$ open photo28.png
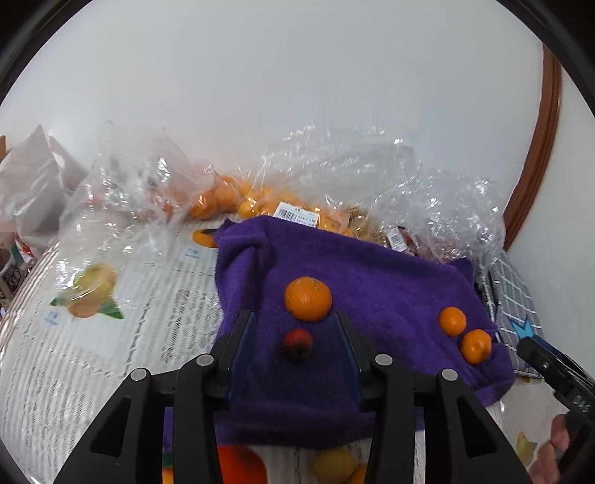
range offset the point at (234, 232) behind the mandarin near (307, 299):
3 cm.
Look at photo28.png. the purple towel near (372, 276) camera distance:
28 cm.
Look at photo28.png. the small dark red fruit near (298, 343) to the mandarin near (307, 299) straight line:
4 cm.
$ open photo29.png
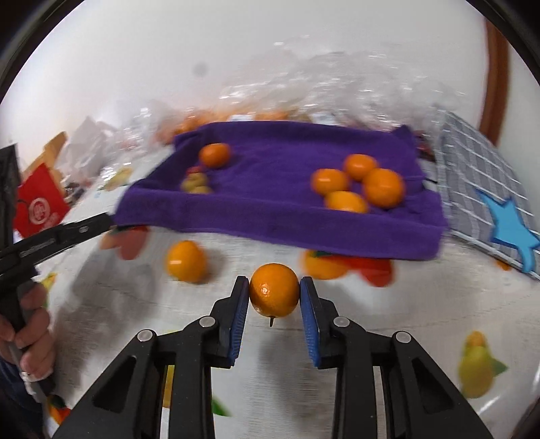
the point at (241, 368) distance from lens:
11 cm.
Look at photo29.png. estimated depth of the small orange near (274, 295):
10 cm.
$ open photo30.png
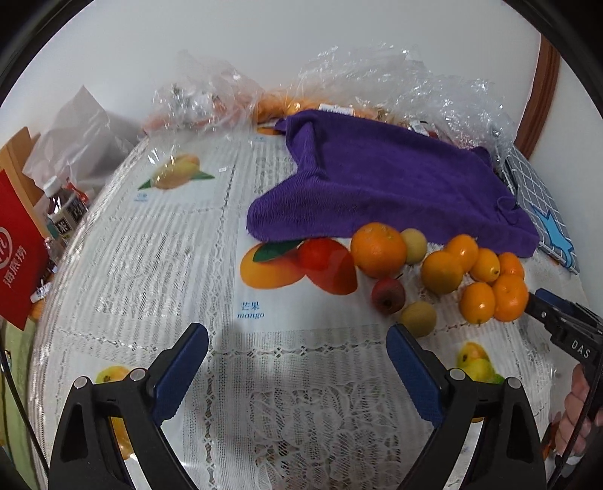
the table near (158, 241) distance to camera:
16 cm.
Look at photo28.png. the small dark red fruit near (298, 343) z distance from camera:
16 cm.
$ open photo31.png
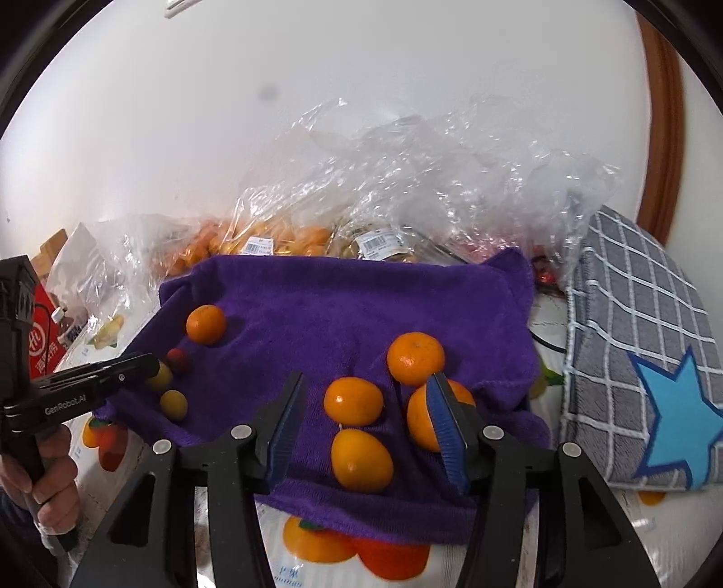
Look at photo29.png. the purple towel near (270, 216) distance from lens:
17 cm.
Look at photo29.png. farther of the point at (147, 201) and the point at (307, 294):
The point at (147, 201).
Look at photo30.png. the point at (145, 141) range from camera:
27 cm.
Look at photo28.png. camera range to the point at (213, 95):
28 cm.
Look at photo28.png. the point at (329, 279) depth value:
26 cm.
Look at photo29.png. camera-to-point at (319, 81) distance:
32 cm.
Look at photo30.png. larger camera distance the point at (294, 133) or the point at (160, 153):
The point at (294, 133).
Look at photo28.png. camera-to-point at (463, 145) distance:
35 cm.
